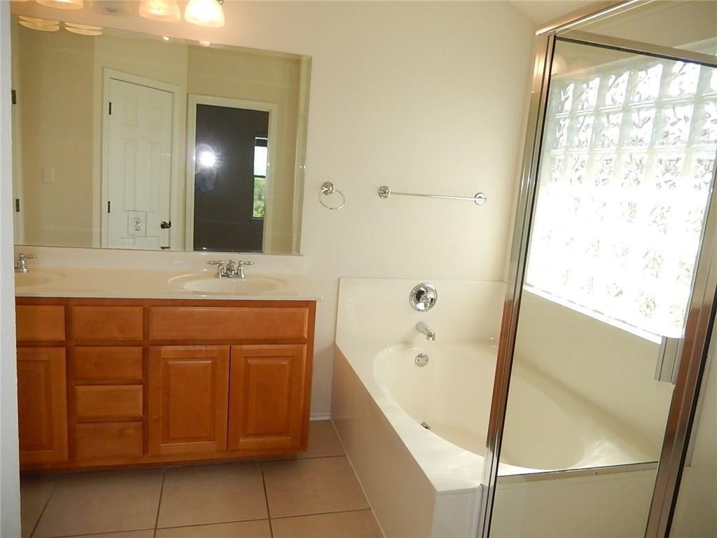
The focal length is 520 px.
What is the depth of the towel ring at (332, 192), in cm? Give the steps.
Opposite edges: (331, 182), (331, 210)
Physical span ≈ 15.5 cm
Span in pixels = 210 - 182 = 28 px
Depth = focal length · physical span / span in pixels = 520 · 15.5 / 28 = 287.9 cm
